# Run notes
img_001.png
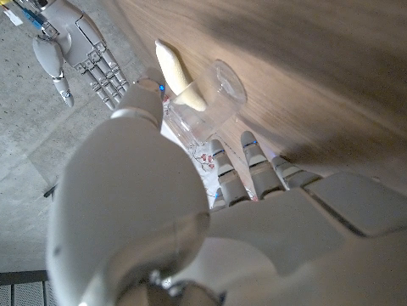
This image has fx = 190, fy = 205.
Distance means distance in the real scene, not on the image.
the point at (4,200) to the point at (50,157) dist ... 32 centimeters
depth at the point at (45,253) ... 133 centimeters
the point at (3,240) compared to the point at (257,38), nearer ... the point at (257,38)
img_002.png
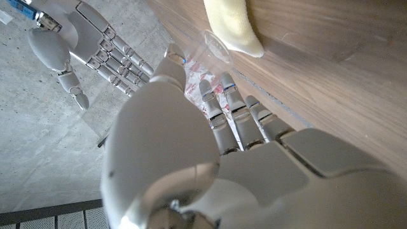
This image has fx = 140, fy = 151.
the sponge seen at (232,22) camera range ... 17 centimeters
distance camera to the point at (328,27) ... 11 centimeters
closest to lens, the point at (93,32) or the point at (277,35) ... the point at (277,35)
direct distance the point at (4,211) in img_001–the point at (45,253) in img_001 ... 52 centimeters
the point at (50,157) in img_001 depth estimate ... 96 centimeters
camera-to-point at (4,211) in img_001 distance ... 99 centimeters
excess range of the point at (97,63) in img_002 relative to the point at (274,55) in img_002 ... 9 centimeters
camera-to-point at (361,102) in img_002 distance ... 13 centimeters
